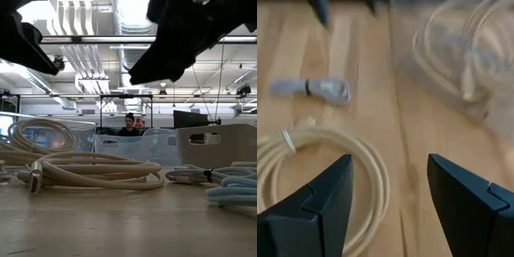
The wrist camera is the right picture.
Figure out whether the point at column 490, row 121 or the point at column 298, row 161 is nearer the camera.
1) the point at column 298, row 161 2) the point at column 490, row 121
1)
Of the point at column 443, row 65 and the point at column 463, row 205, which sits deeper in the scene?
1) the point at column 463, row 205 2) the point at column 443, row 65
2)
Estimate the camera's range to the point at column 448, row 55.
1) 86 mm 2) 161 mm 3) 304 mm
3)
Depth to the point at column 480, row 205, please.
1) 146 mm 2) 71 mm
2)
